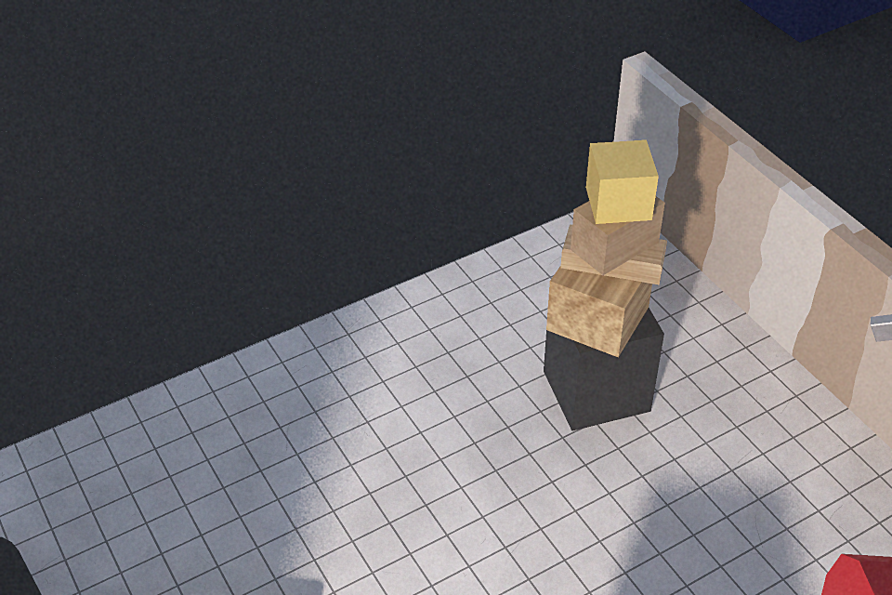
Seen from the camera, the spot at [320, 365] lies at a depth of 84.7 cm.
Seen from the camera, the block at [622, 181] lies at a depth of 67.8 cm.
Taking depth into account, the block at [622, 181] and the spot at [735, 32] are 212.0 cm apart.
